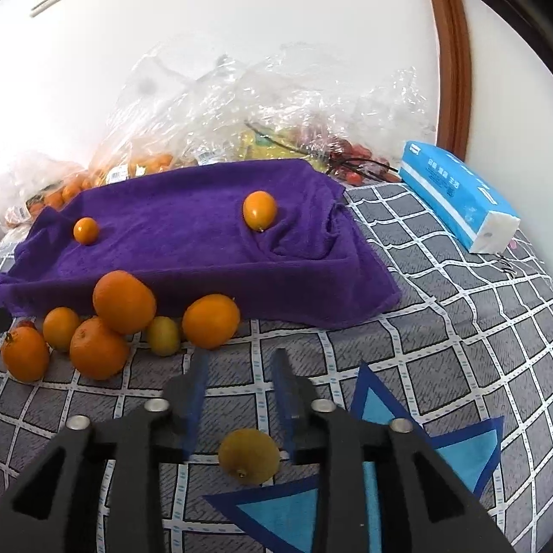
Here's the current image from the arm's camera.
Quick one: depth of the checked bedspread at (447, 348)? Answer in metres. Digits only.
0.122
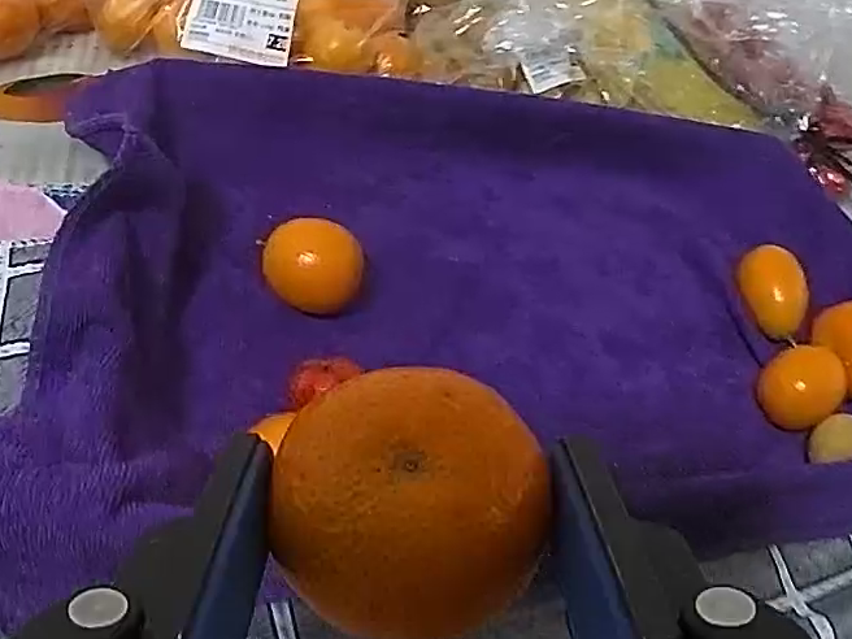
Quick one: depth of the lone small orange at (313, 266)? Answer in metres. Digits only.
0.258
